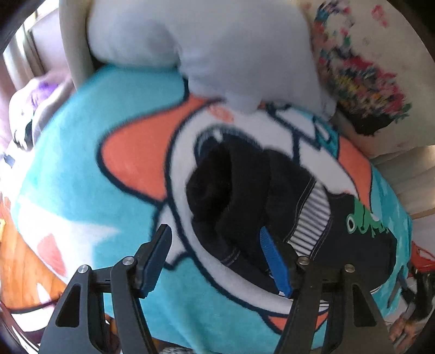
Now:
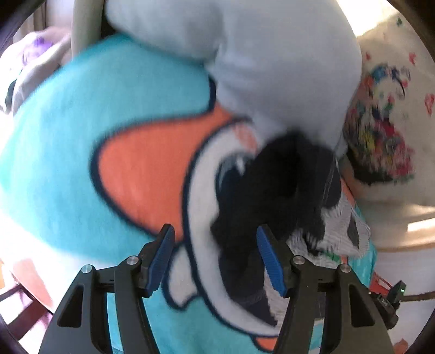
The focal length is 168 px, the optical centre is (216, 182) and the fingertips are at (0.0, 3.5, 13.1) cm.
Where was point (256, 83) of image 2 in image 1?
[211, 67]
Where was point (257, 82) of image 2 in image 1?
[211, 66]
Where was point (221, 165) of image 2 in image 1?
[199, 137]
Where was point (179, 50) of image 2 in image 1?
[151, 63]
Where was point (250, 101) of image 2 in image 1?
[218, 84]
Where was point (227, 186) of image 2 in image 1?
[206, 152]
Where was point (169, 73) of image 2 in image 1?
[150, 82]
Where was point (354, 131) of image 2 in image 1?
[332, 81]
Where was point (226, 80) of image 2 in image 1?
[192, 73]
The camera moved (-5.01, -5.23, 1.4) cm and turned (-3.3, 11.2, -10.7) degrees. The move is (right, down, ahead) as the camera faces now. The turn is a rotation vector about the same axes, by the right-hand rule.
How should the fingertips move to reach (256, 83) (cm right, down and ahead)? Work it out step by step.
Match in image 1: (211, 67)
Lens distortion: large, but it has little effect on this depth
With the camera's turn undone = (211, 67) rotated by (3.3, -11.2, 10.7) degrees = (201, 49)
Parallax in x = 201 − 256 = -55 px
Pixels from centre = 201 − 216 = -15 px
Depth = (focal length × move right − pixels from centre × move ahead) / parallax = (168 × (-5.01) − (-15) × 1.4) / (-55) = (-841.68 − (-21)) / (-55) = -820.68 / (-55) = 14.9 cm
Right of the camera ≈ 4.2 cm
Down from the camera ≈ -10.3 cm
Offset = (right, down, depth) − fingertips = (4.2, -10.3, 14.9) − (0.0, 3.5, 13.1) = (4.2, -13.8, 1.8) cm
If I closed now, would that point be between the fingertips? no
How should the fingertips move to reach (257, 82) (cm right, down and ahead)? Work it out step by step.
Match in image 1: (211, 66)
Lens distortion: large, but it has little effect on this depth
With the camera's turn undone = (211, 66) rotated by (3.3, -11.2, 10.7) degrees = (201, 48)
Parallax in x = 201 − 257 = -56 px
Pixels from centre = 201 − 216 = -15 px
Depth = (focal length × move right − pixels from centre × move ahead) / parallax = (168 × (-5.01) − (-15) × 1.4) / (-56) = (-841.68 − (-21)) / (-56) = -820.68 / (-56) = 14.7 cm
Right of the camera ≈ 4.3 cm
Down from the camera ≈ -10.3 cm
Offset = (right, down, depth) − fingertips = (4.3, -10.3, 14.7) − (0.0, 3.5, 13.1) = (4.3, -13.8, 1.6) cm
If I closed now, would that point be between the fingertips? no
